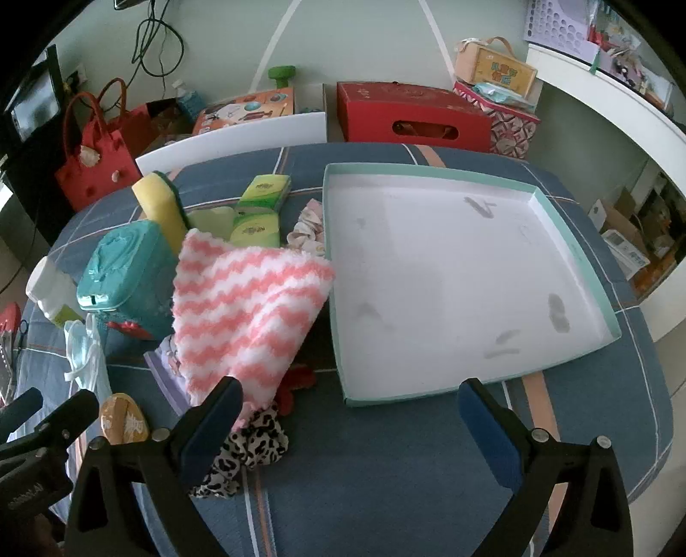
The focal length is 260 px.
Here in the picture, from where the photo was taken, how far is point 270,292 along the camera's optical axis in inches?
6.14

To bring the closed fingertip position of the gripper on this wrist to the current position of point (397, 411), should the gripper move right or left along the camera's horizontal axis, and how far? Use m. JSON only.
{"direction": "right", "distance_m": 0.033}

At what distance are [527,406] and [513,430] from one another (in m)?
0.14

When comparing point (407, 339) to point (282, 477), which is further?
point (407, 339)

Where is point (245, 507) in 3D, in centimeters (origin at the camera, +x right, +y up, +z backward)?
(-7.0, -14.1, -13.0)

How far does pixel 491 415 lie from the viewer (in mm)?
74

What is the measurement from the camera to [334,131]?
535 mm

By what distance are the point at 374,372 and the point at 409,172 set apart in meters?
0.22

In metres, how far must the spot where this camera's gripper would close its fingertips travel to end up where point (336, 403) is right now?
0.06

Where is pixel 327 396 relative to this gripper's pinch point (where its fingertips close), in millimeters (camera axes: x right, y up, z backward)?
(-15, -29, -45)

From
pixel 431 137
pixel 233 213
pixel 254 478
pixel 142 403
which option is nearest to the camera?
pixel 254 478

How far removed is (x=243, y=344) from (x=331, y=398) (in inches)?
2.77

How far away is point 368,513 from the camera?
131 mm

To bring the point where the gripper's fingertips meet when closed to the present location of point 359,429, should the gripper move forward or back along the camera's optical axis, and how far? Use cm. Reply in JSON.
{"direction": "forward", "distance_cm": 3.3}

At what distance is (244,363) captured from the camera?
0.13 meters

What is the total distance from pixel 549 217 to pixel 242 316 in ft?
1.20

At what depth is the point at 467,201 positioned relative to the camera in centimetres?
27.4

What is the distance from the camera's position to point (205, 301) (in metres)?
0.15

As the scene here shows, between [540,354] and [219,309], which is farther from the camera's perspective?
[540,354]

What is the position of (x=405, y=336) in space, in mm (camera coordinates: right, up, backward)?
(43, -26, -190)

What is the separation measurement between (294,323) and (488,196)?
0.29 metres

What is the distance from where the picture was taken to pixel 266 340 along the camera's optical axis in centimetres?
13.4

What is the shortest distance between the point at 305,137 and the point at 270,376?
42.9 cm

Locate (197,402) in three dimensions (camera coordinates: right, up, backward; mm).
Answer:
(-92, -61, -134)

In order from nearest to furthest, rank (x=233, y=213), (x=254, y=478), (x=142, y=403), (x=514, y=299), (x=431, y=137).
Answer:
1. (x=254, y=478)
2. (x=142, y=403)
3. (x=514, y=299)
4. (x=233, y=213)
5. (x=431, y=137)

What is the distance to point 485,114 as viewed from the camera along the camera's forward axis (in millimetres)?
425

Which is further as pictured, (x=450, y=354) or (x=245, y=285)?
(x=450, y=354)
